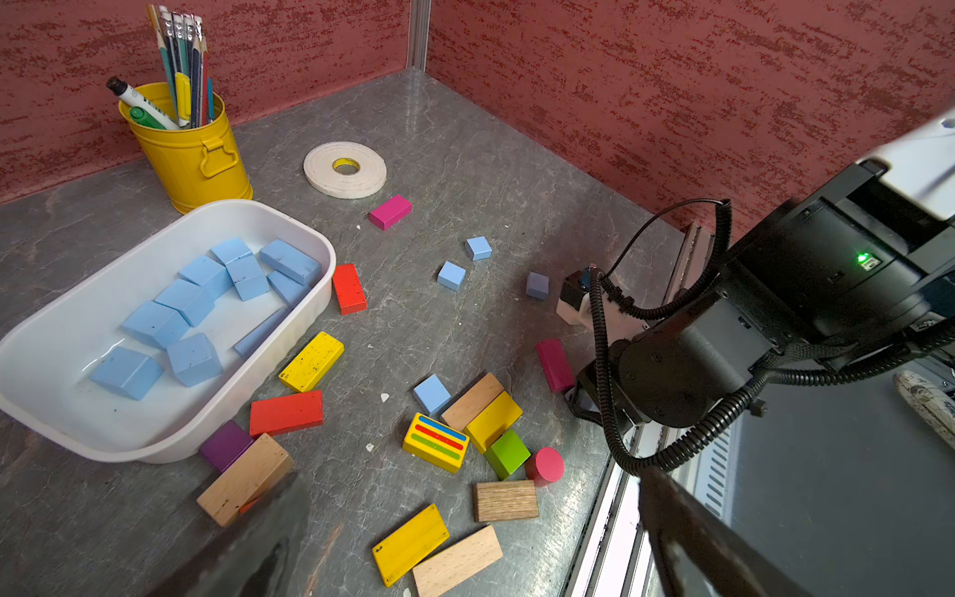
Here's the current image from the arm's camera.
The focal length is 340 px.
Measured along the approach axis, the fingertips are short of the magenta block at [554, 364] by 10.6 inches.
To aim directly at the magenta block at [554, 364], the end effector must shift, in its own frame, down.
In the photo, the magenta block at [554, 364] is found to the right of the gripper.
